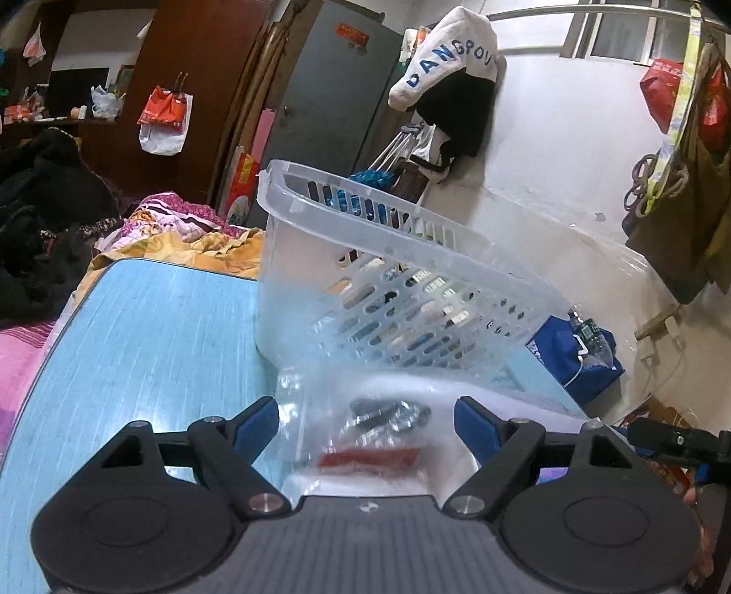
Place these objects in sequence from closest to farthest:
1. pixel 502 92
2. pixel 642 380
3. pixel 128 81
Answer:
pixel 642 380, pixel 502 92, pixel 128 81

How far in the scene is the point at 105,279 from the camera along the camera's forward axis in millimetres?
239

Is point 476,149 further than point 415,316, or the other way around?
point 476,149

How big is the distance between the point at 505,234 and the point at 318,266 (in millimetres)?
1096

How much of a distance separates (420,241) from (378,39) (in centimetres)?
274.4

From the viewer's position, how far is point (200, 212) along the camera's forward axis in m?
1.031

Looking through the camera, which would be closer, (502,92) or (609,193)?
(609,193)

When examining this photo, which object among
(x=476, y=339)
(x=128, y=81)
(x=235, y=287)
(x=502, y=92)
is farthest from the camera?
(x=128, y=81)

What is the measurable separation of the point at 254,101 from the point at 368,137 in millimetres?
947

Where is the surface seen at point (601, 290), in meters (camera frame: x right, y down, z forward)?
(0.646, -0.094, 0.767)

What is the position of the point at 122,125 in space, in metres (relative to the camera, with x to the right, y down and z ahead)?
(-1.563, -1.280, 1.480)

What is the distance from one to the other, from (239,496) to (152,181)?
94.33 inches

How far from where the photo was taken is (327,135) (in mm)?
2297

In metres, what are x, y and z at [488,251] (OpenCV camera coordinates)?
(0.150, -0.091, 0.394)

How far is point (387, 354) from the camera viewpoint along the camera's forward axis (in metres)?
0.252

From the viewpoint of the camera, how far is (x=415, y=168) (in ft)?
5.276

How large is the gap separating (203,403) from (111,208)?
1.153m

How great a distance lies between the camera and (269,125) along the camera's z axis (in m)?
2.114

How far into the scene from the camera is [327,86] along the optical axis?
2055mm

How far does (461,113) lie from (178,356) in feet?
4.485

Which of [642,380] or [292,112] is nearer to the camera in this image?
[642,380]

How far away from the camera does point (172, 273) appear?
292mm

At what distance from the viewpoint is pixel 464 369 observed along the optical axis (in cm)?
29.0
